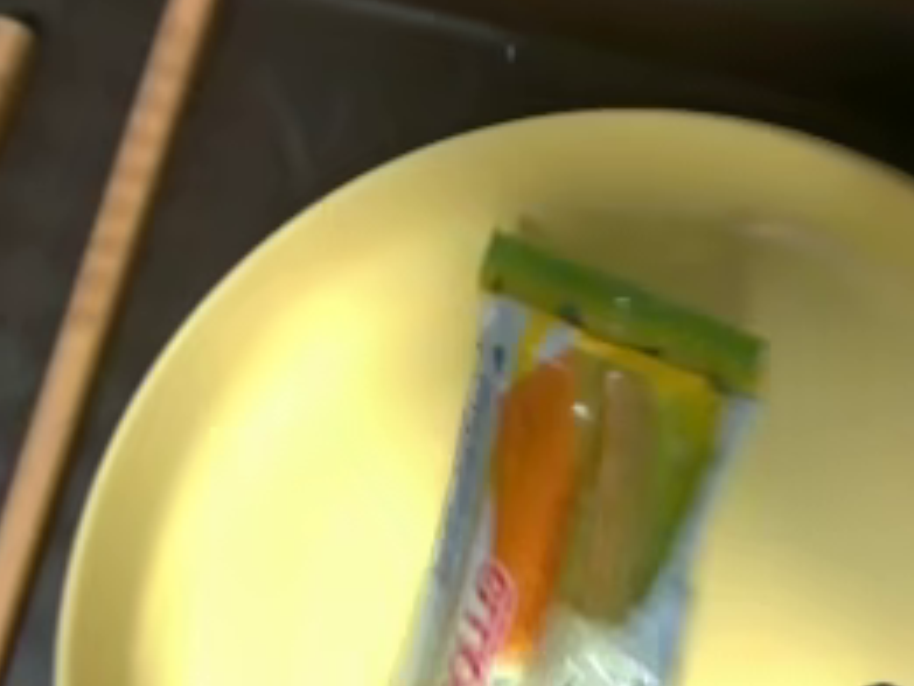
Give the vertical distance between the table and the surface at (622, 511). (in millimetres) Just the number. 18
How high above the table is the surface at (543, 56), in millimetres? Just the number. 0
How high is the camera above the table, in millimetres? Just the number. 204
